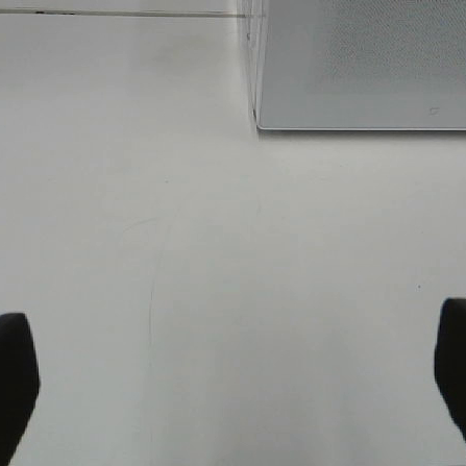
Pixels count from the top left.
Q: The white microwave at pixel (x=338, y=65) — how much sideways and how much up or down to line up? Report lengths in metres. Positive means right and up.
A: (+0.097, +0.044)
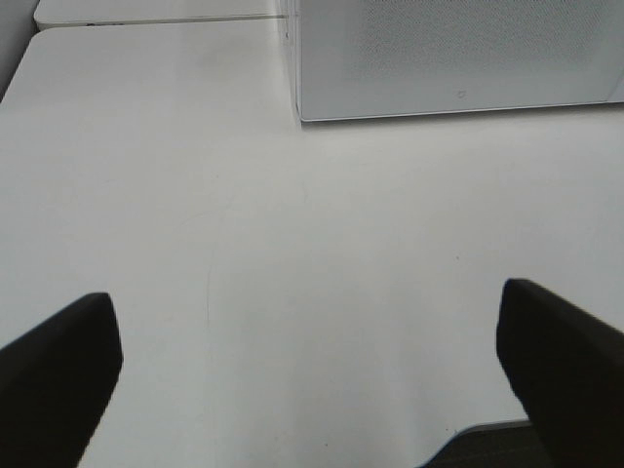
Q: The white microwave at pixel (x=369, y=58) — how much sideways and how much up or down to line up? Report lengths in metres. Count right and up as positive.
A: (+0.065, +0.045)
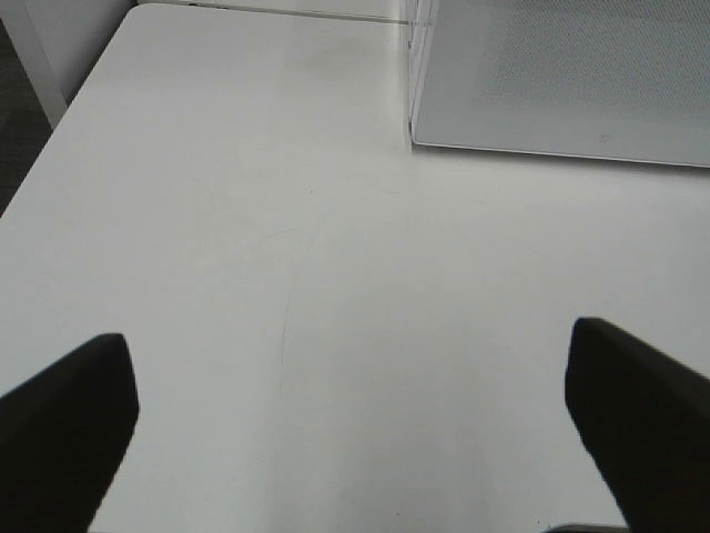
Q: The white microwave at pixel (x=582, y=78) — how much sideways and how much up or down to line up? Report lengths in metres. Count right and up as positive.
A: (+0.205, +0.035)
